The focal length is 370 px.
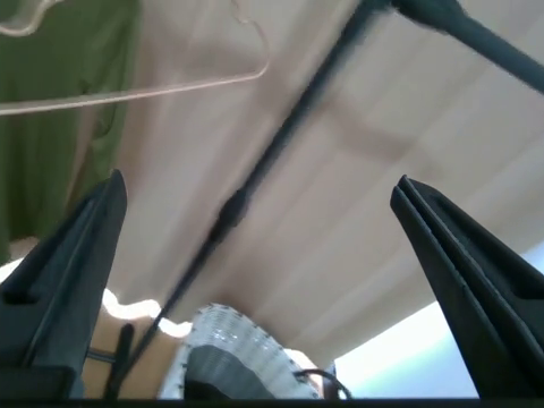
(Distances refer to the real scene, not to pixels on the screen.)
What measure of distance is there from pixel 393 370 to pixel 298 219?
58.0cm

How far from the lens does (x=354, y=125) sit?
2.315ft

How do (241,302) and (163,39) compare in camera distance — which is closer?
(163,39)

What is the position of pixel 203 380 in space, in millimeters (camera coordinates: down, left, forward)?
(433, 170, 896)

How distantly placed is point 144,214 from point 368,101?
0.531 m

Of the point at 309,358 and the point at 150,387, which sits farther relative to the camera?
the point at 309,358

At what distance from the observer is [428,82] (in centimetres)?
64.8

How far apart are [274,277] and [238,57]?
0.623 meters

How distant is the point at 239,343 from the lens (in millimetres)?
818

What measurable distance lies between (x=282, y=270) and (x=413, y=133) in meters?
0.484

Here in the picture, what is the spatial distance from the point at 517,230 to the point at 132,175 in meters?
0.841

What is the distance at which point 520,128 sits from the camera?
0.701 meters

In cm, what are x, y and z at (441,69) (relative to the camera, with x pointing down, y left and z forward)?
(-21.9, -27.4, 63.4)

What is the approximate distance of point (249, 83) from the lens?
0.623m

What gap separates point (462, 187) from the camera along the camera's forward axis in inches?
31.59

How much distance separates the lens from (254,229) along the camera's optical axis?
2.918ft

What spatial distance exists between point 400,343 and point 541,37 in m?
0.850

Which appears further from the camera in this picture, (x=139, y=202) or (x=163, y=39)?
(x=139, y=202)

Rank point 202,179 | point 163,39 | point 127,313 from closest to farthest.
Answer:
point 163,39 → point 202,179 → point 127,313

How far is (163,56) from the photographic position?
580 mm

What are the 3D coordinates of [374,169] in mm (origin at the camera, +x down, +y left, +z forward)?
(-71, -206, 782)

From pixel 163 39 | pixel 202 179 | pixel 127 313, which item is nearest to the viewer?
pixel 163 39

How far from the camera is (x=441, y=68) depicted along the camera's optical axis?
63.2cm
